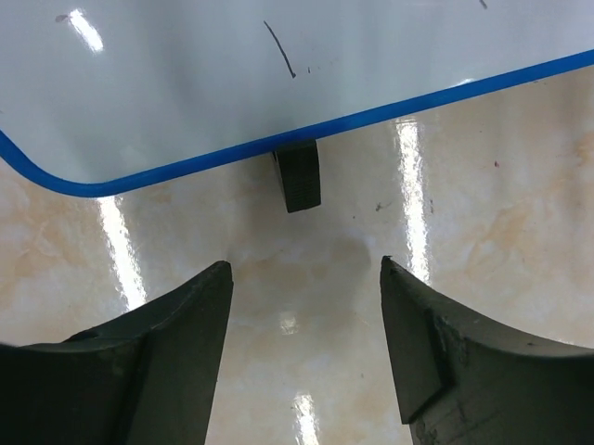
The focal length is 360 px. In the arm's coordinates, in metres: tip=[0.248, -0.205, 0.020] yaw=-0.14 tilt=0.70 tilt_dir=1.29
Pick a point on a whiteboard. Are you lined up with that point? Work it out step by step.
Whiteboard: pixel (126, 95)
Where the gripper would land if lowered vertically: (302, 264)
Error right in the picture ≈ -0.064 m
Error up in the picture ≈ 0.069 m
Picture right, in the arm's axes = (cos(yaw), sin(yaw)) = (cos(-0.14), sin(-0.14)) = (0.990, -0.140)
Picture up, in the arm's axes = (-sin(yaw), cos(yaw)) = (0.140, 0.990)
Move = error right * picture right + error up * picture up = -0.064 * (0.990, -0.140) + 0.069 * (0.140, 0.990) = (-0.054, 0.077) m
Target = tip + move = (0.248, -0.205) + (-0.054, 0.077) = (0.194, -0.128) m
Length of the move = sqrt((-0.054)^2 + 0.077^2) = 0.094 m
Lined up (within 0.02 m)? 0.094 >= 0.02, so no
